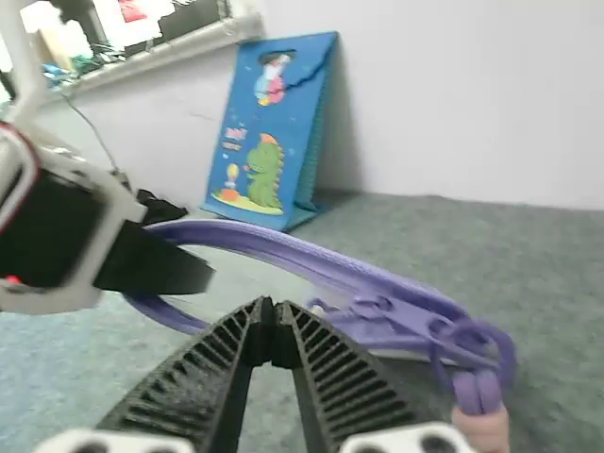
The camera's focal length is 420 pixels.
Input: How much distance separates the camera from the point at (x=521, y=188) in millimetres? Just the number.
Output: 455
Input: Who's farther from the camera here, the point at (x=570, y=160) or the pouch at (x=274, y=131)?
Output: pouch at (x=274, y=131)
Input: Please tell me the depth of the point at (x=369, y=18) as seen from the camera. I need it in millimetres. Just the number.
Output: 491
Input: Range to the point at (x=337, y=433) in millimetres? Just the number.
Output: 79
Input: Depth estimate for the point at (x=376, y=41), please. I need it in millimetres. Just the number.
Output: 498
